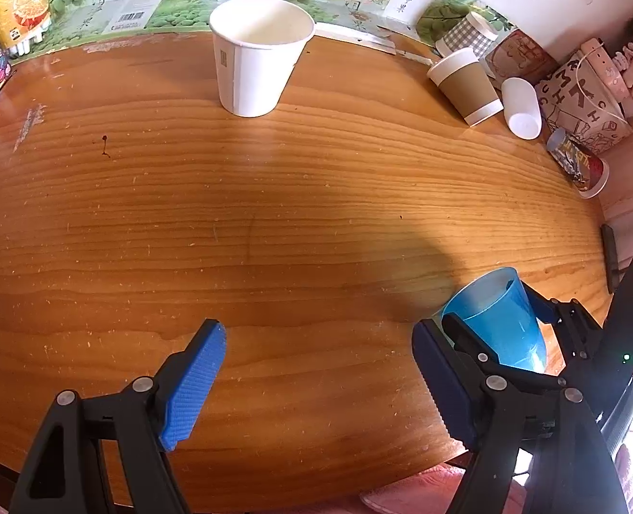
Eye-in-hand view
<question>closer one? the spot at pixel <296, 154> / the spot at pixel <349, 402>
(A) the spot at pixel <349, 402>
(B) the spot at pixel <296, 154></question>
<answer>A</answer>
<question>what is distance of the spot at pixel <473, 33> to the camera
(A) 11 inches
(B) 5 inches</question>
<answer>A</answer>
<question>For the spot at pixel <461, 27> and the spot at pixel <210, 172>, which is farther from the camera?
(A) the spot at pixel <461, 27>
(B) the spot at pixel <210, 172></question>
<answer>A</answer>
